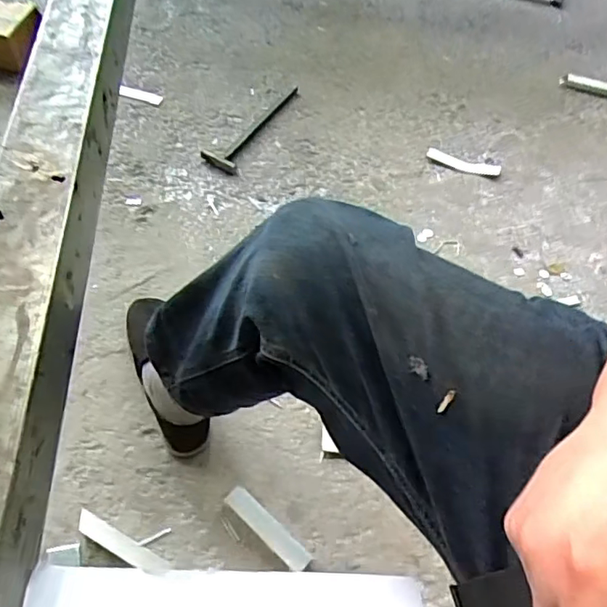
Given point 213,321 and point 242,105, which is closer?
point 213,321

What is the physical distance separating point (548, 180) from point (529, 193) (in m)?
0.069

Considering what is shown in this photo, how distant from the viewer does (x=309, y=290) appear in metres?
0.422

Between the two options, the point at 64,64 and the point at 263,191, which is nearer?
the point at 64,64

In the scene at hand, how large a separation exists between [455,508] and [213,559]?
0.491m

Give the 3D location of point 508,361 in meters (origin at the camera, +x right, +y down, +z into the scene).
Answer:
(0.137, 0.039, 0.371)

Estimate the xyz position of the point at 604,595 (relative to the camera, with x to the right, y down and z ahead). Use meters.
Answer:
(0.090, 0.087, 0.167)

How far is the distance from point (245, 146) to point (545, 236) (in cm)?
65.5

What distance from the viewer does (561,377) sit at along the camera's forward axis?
365mm

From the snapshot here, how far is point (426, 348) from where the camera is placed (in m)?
0.387

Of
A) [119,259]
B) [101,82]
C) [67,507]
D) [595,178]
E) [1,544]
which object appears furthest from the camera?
[595,178]

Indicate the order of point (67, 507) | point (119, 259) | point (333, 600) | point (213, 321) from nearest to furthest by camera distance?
point (333, 600) → point (213, 321) → point (67, 507) → point (119, 259)

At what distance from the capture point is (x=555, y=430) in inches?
13.96

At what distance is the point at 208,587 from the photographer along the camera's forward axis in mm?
417

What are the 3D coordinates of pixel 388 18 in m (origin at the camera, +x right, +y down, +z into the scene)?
(0.245, -0.827, 1.616)

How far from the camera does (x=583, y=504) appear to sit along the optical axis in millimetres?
189

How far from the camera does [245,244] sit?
534mm

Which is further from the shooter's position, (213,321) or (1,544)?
(213,321)

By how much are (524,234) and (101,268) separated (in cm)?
82.1

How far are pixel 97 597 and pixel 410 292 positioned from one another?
322 millimetres

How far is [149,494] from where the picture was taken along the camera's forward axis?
0.793 metres

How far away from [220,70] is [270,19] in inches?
8.40

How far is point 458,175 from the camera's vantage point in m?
1.238
